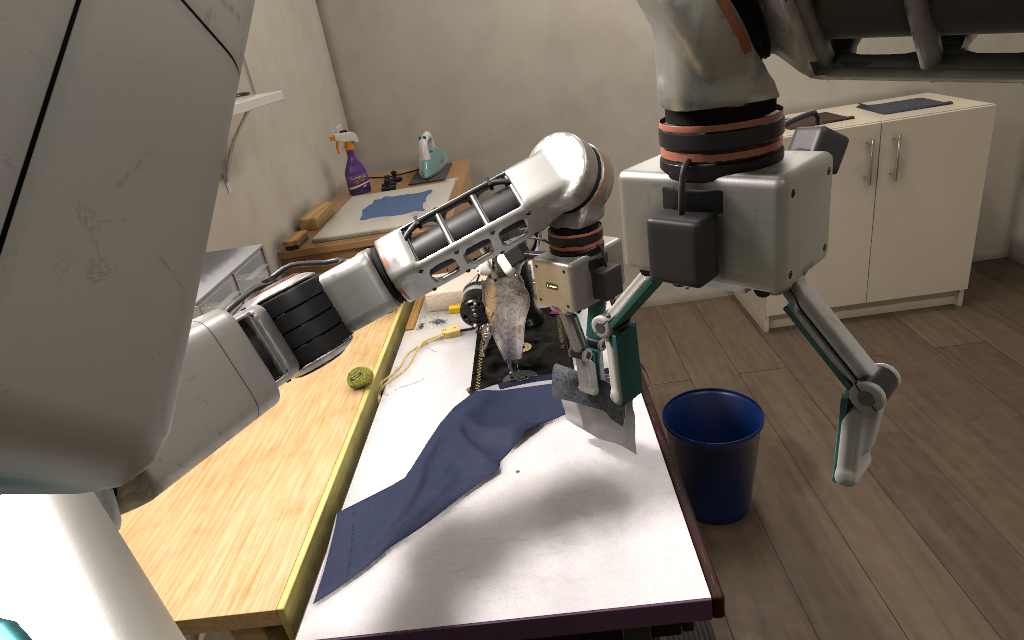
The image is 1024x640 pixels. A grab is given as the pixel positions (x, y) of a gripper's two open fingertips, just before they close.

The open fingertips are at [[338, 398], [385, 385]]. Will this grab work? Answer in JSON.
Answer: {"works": false, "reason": "misses"}

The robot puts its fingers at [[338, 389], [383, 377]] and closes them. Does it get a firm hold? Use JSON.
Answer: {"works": true}

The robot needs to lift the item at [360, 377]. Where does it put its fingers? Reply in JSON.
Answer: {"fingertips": [[342, 389], [379, 377]]}

